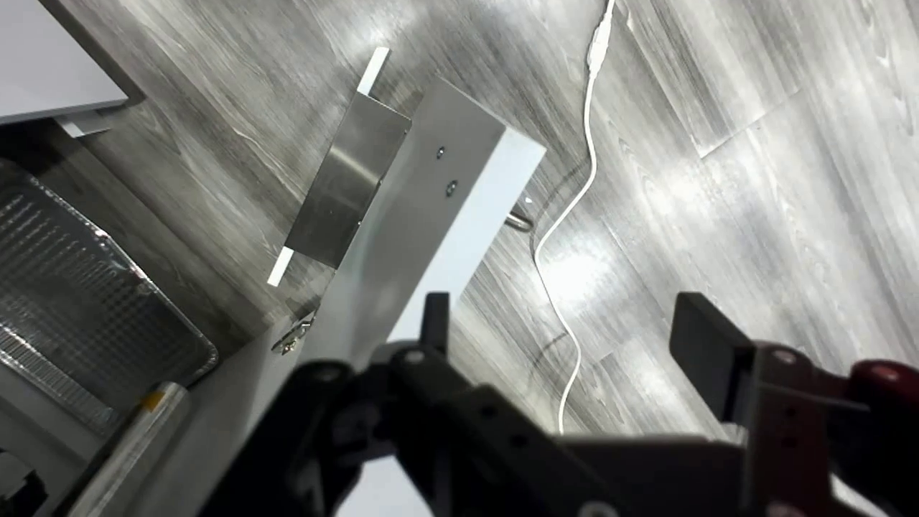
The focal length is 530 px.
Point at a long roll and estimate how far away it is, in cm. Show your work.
Pixel: (133, 446)
Edge pixels: (116, 445), (152, 469)
Span in the image = √((152 - 116)² + (469 - 445)²) = 43 px
True span ≈ 5.9 cm
Depth = focal length · true span / span in the image = 530 · 5.9 / 43 = 72.7 cm
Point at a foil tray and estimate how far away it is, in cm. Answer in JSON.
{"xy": [64, 302], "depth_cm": 101.9}
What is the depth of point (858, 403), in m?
0.11
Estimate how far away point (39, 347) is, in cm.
104.5
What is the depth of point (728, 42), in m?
0.98
